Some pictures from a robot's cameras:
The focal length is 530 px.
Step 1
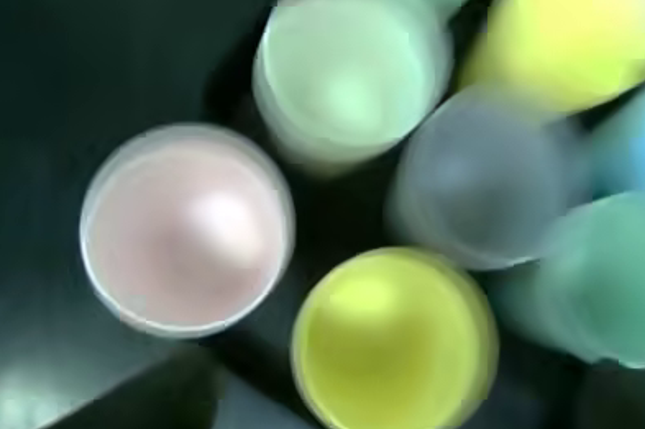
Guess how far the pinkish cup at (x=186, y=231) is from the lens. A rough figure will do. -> 21 centimeters.
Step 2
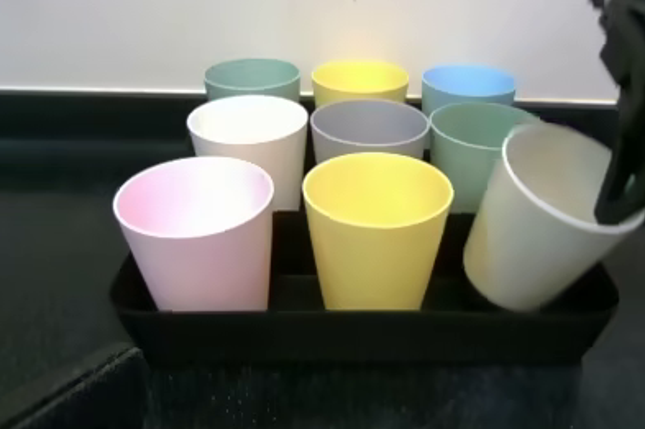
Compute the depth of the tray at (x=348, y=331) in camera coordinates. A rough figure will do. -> 27 centimeters.
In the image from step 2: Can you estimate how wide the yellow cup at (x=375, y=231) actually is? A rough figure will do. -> 7 centimeters.
